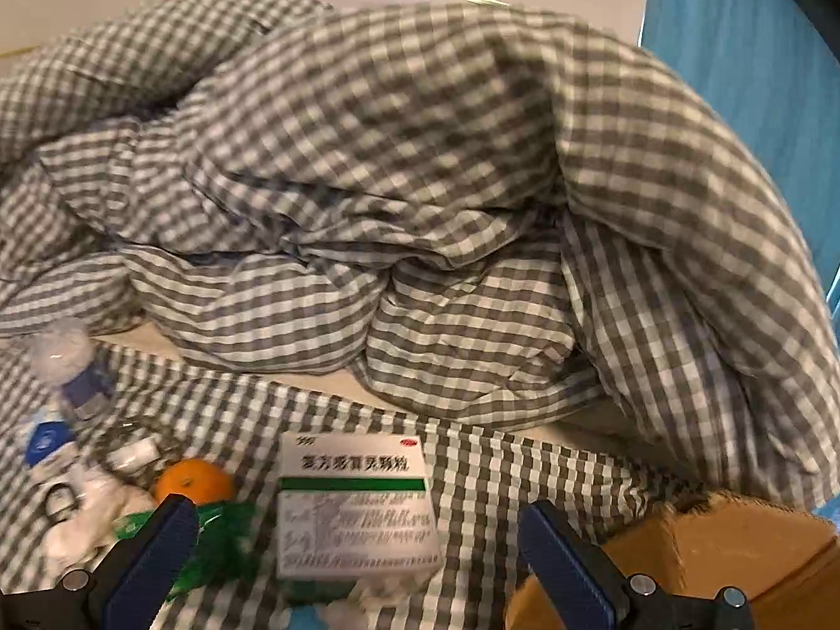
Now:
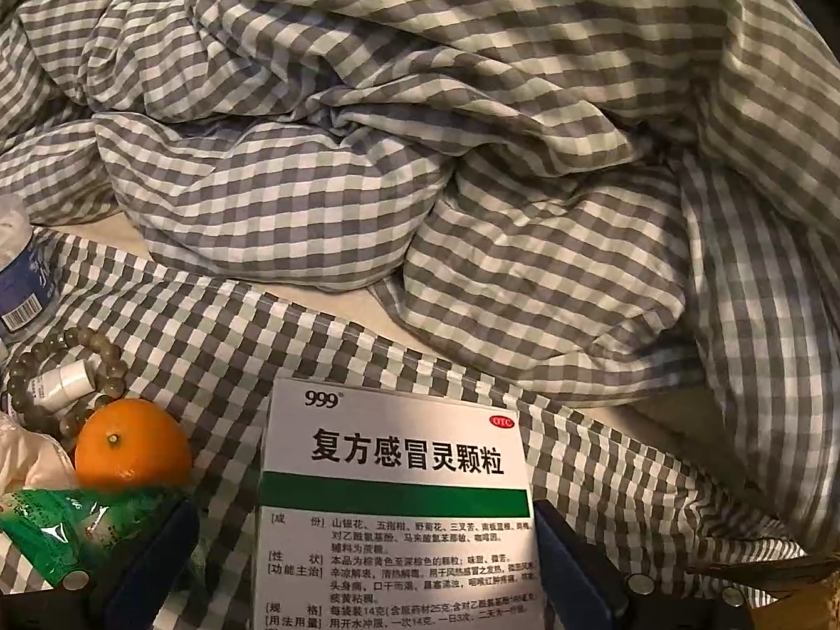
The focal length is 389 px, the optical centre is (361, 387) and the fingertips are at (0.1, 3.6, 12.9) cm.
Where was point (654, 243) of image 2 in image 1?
[543, 296]
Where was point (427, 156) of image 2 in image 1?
[366, 271]
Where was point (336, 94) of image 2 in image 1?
[298, 236]
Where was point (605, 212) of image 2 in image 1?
[503, 282]
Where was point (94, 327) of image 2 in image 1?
[150, 414]
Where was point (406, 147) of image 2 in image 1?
[350, 268]
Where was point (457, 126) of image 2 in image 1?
[378, 251]
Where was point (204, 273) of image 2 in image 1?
[225, 370]
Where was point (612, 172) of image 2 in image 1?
[506, 248]
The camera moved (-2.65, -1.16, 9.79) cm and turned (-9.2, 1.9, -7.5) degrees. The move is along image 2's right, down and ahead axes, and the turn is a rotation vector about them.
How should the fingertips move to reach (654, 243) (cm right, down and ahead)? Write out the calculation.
Same point in image 1: (543, 296)
Lens distortion: too large to triangulate
Estimated depth ≈ 16.5 cm
Right of the camera ≈ 16.9 cm
Down from the camera ≈ -8.3 cm
From the fingertips = (right, down, depth) − fingertips = (16.9, -8.3, 16.5) − (0.1, 3.6, 12.9) = (16.8, -11.9, 3.6) cm
Between the fingers? no
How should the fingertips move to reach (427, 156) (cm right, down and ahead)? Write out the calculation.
Same point in image 1: (366, 271)
Lens distortion: too large to triangulate
Estimated depth ≈ 18.3 cm
Right of the camera ≈ 3.6 cm
Down from the camera ≈ -12.6 cm
From the fingertips = (right, down, depth) − fingertips = (3.6, -12.6, 18.3) − (0.1, 3.6, 12.9) = (3.5, -16.2, 5.4) cm
Between the fingers? no
